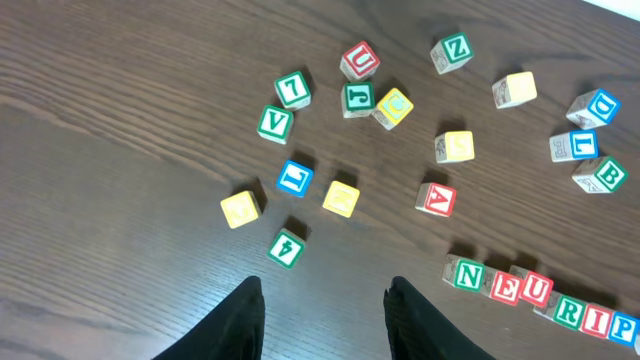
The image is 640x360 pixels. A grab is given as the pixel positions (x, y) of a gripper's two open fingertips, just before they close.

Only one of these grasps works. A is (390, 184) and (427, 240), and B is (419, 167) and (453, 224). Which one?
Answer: B

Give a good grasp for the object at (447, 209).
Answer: [[421, 228], [438, 170]]

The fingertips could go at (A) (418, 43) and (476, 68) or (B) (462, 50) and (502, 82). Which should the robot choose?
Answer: A

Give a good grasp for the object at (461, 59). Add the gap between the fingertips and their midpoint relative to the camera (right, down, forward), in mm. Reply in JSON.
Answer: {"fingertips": [[444, 91], [453, 24]], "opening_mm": 81, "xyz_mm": [146, -142, 373]}

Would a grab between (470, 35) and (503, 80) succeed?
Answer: No

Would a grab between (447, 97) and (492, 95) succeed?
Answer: No

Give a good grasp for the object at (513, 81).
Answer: [[500, 64], [512, 124]]

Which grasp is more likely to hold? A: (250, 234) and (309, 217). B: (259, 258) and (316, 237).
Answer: B

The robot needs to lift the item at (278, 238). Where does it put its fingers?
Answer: [[267, 234], [307, 259]]

